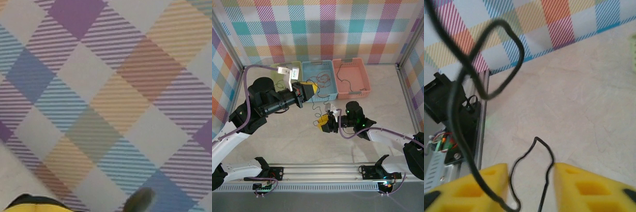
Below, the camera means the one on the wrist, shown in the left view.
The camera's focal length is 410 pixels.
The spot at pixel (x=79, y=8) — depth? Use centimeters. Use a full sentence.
Measured from the camera, the spot at pixel (x=79, y=8) is 75.6 cm away.
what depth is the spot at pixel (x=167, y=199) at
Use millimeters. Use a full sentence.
The estimated depth of the spot at pixel (x=167, y=199) from the camera is 795 mm.
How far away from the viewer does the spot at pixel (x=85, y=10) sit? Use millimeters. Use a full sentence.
Along the camera's viewing axis, the spot at pixel (x=85, y=10) is 753 mm out.
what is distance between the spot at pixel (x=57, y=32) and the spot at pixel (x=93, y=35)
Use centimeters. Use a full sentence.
Between the spot at pixel (x=57, y=32) and the spot at pixel (x=93, y=35), the distance is 7.6 cm.
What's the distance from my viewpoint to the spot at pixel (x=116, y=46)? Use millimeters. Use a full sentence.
Relative to the camera, the spot at pixel (x=116, y=46) sits at a depth of 751 mm.
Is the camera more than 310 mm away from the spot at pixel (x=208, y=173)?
yes
